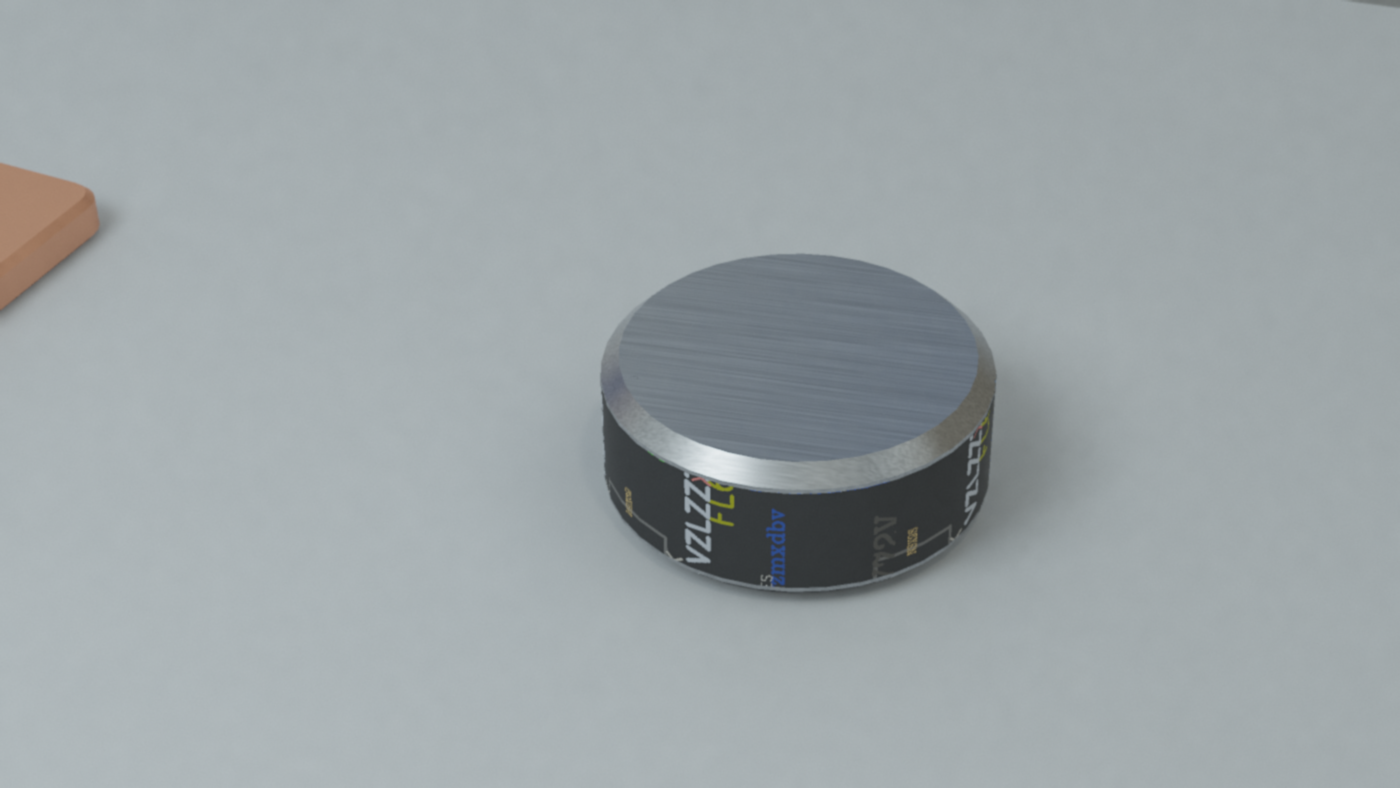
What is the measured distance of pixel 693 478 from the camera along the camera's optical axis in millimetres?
507

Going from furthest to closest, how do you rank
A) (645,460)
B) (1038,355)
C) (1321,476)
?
(1038,355), (1321,476), (645,460)

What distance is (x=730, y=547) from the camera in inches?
20.19

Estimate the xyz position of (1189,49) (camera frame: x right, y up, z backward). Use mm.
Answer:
(140, 99, -711)

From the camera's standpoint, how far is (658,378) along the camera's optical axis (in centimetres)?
52.5

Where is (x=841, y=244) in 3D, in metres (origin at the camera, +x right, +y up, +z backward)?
(0.036, 0.038, -0.631)

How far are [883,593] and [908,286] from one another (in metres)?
0.073

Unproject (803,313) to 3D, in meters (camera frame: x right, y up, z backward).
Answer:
(0.023, 0.018, -0.544)

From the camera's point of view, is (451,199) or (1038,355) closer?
(1038,355)

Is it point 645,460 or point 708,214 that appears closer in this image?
point 645,460

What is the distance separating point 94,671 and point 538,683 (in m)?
0.091

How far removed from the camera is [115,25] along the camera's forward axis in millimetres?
730

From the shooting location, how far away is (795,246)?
2.067 ft

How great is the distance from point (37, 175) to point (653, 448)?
0.709 feet

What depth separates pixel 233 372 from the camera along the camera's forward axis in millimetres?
589

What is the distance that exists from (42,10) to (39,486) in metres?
0.233

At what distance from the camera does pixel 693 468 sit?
50.6cm

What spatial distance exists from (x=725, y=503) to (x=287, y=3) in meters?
0.301

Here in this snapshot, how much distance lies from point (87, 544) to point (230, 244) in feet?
0.393

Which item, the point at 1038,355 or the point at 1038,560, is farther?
the point at 1038,355

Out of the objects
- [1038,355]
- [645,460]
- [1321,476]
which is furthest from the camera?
[1038,355]

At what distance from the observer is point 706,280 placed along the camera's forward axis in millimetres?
555

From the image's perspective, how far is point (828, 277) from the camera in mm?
555
